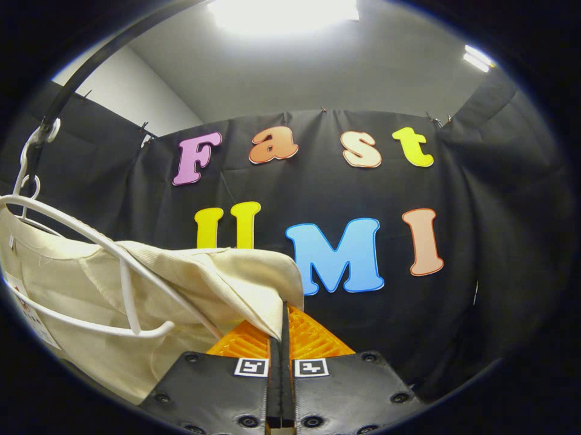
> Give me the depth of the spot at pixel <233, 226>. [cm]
About 71.6cm
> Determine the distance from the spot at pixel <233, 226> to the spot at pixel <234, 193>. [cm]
About 16.0cm
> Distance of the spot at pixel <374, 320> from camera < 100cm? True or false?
True
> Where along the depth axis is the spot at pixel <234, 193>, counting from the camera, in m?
About 0.762m
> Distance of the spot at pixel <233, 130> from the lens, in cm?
About 88.5cm
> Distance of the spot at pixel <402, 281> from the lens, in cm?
About 58.6cm
